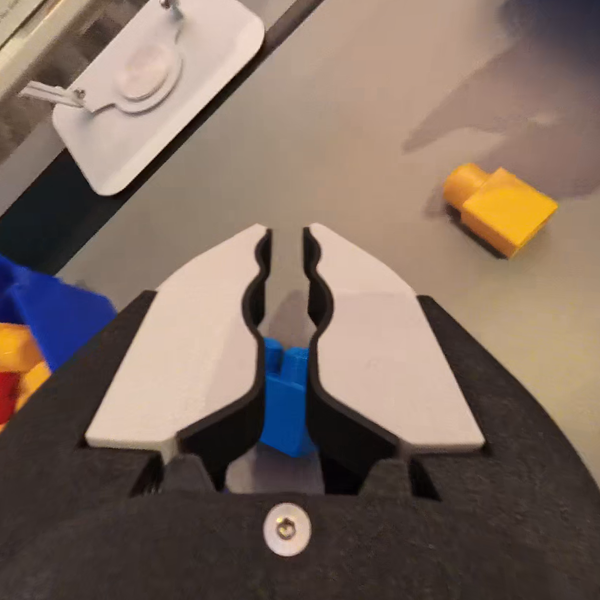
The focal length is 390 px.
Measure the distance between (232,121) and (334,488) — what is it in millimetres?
295

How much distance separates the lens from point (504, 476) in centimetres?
6.4

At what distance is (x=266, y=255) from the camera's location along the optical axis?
0.12 meters

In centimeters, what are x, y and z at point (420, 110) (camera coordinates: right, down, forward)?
(8.8, -14.1, 27.5)

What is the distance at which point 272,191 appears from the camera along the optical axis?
0.31 meters

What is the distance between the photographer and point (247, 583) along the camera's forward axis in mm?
49

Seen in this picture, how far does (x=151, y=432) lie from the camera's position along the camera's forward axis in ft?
0.22

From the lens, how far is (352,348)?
83 millimetres

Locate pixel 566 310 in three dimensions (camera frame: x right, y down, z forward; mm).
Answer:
(153, 3, 233)

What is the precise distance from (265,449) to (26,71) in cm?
28.9

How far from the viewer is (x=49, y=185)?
0.40 metres

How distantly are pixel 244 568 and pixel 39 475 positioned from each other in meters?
0.03

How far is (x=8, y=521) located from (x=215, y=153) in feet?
1.05

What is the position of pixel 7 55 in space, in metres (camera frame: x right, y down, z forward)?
(-0.177, -0.149, 0.217)

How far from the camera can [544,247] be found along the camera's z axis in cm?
24.0

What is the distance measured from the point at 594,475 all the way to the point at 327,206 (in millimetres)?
220

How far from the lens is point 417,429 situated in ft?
0.23
